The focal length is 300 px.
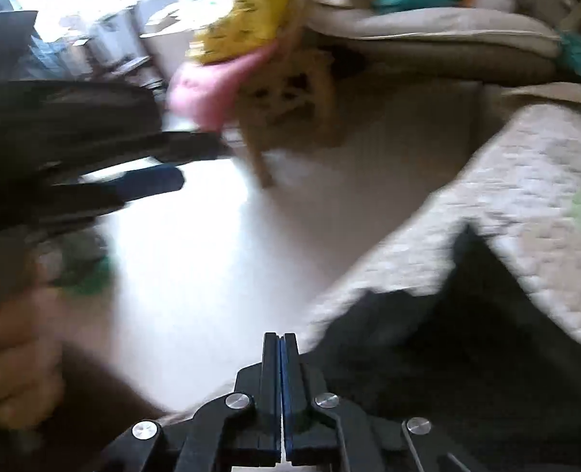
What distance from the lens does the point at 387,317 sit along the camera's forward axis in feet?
0.548

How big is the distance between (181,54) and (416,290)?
142.6cm

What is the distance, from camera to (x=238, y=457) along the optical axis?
0.060 metres

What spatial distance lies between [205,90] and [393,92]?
772mm

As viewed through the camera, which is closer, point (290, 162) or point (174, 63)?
point (290, 162)

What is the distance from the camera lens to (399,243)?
0.263 meters

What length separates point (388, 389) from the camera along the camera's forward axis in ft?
0.472

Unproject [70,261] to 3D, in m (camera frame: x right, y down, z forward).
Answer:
(-0.566, 0.051, 0.607)

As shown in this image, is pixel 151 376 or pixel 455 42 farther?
pixel 151 376

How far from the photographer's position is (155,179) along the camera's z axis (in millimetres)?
166

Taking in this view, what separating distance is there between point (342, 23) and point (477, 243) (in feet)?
1.839

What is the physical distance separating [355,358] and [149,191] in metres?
0.160

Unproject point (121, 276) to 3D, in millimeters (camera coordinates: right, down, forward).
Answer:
(-474, 106, 728)

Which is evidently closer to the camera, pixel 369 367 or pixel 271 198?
pixel 369 367

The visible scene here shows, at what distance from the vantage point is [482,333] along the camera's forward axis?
0.146m

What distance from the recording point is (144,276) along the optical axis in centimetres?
70.7

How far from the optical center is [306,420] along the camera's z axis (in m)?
0.069

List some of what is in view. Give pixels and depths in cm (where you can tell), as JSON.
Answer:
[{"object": "quilt", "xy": [567, 202]}, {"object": "black pants", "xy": [495, 356], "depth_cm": 13.5}]
